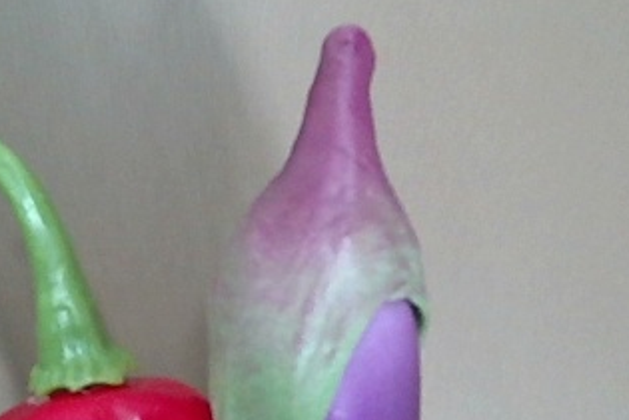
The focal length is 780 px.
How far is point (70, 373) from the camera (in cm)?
12.9
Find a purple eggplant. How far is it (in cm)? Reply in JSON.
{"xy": [320, 289], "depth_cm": 11.4}
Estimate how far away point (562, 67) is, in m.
0.228
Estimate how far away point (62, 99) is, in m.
0.209
